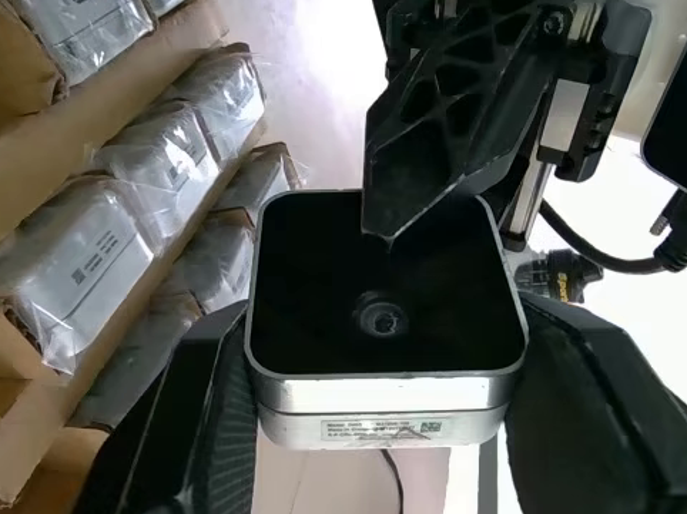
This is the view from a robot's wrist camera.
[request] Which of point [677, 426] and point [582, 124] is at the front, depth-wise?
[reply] Point [677, 426] is nearer.
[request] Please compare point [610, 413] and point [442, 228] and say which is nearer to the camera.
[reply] That's point [610, 413].
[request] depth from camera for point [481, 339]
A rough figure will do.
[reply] Close to 3 in.
